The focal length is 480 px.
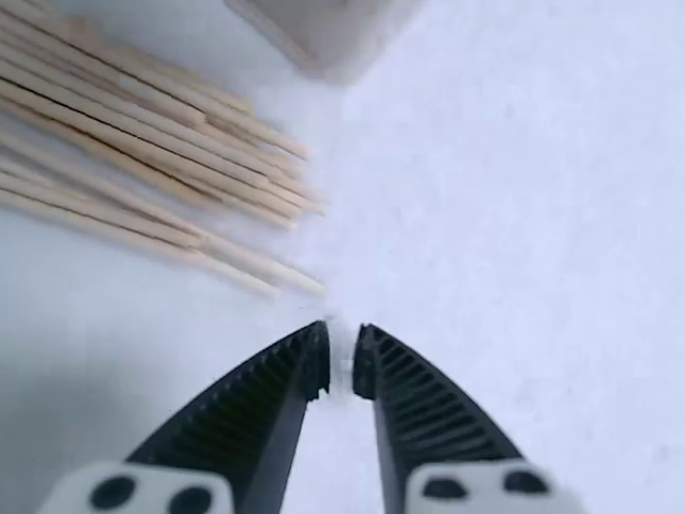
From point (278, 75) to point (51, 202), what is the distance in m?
0.098

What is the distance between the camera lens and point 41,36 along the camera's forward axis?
17.4 centimetres

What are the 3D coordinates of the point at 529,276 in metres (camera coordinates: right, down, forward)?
(0.079, 0.009, 0.216)

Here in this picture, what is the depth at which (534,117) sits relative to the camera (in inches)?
8.28

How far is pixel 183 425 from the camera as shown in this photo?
0.091 m

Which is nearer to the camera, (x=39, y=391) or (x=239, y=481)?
(x=239, y=481)

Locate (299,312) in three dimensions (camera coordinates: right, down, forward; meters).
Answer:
(-0.022, 0.023, 0.199)

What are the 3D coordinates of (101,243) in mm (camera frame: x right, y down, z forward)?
(-96, -5, 185)

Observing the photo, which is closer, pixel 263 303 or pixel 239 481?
pixel 239 481

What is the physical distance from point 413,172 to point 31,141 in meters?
0.146

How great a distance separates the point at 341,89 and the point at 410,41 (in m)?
0.035

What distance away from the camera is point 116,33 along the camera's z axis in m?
0.180

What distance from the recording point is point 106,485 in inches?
2.87

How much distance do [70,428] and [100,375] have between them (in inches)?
0.92

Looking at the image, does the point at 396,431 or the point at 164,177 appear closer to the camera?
the point at 396,431

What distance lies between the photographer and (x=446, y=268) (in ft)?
0.684

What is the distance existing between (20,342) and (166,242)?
65 mm

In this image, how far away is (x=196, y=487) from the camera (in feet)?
0.237

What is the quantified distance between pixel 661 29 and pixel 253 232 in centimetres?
20.4

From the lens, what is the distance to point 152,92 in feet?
0.595

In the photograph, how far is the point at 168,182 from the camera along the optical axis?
0.609 feet
